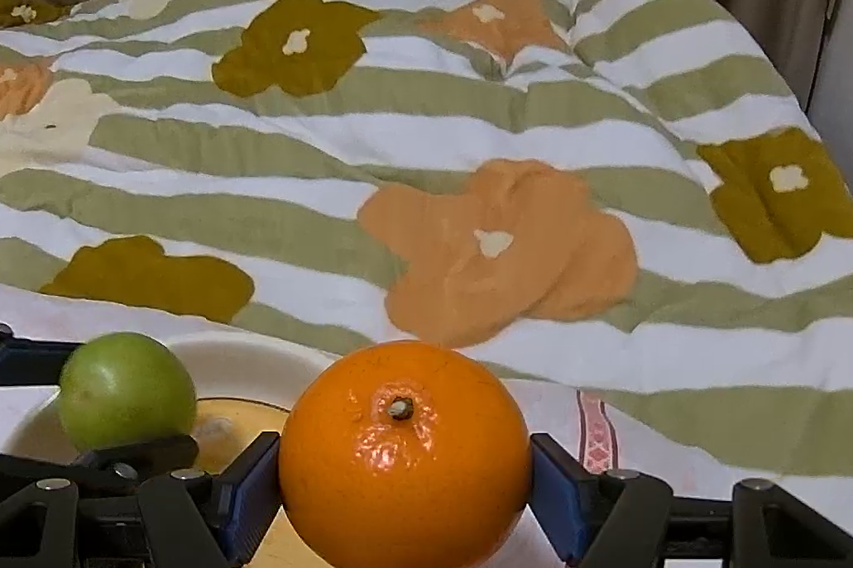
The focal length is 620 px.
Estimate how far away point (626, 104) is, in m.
0.69
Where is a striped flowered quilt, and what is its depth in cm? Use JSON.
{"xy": [577, 187], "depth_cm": 63.9}
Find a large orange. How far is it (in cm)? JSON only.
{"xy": [407, 445], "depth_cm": 11.8}
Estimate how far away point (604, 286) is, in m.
0.56
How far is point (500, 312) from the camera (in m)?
0.56
